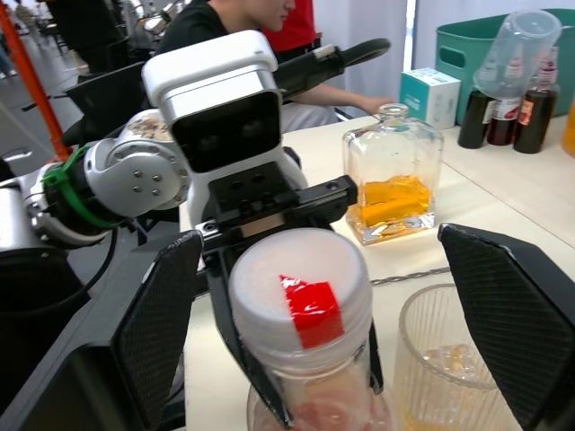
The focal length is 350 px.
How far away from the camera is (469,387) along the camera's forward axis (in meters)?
0.160

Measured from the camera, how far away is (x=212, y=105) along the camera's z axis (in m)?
0.113

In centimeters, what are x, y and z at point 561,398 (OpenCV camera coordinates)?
(4.8, 3.3, 6.1)

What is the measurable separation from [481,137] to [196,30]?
701mm

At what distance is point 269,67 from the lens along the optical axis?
0.411 feet

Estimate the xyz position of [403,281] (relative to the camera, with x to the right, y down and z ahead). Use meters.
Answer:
(0.114, 0.068, 0.347)

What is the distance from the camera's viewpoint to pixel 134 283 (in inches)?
2.67

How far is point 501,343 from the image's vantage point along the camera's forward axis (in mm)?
75

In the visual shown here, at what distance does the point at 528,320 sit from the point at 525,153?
558 millimetres

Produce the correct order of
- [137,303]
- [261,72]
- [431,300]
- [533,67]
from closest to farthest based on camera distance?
1. [137,303]
2. [261,72]
3. [431,300]
4. [533,67]

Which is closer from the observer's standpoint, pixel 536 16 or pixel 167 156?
pixel 167 156

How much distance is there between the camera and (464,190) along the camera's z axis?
1.511 ft

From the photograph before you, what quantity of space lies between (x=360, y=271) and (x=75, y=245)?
240 mm

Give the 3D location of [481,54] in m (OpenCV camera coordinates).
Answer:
(0.296, -0.242, 0.536)

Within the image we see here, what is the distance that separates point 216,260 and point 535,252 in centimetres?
11.7

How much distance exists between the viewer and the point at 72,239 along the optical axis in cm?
24.9

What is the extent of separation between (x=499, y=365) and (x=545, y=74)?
0.553 metres

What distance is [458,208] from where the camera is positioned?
1.424 ft

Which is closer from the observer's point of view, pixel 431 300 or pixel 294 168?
pixel 294 168

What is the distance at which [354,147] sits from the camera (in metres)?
0.369

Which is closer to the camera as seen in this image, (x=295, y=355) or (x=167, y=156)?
(x=295, y=355)

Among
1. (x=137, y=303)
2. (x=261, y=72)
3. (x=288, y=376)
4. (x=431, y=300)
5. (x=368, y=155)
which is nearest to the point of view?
(x=137, y=303)

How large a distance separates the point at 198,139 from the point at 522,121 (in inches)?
21.60
